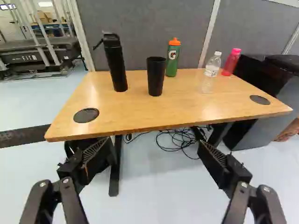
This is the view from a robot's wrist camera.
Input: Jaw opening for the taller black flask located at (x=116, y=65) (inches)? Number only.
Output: 2.7
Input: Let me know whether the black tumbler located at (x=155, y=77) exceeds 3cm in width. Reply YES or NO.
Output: YES
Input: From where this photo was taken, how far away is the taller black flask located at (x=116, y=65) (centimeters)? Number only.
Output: 50.3
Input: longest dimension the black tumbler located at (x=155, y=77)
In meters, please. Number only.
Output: 0.182
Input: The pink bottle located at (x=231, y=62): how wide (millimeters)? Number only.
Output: 73
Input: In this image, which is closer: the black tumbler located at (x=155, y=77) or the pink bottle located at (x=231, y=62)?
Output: black tumbler
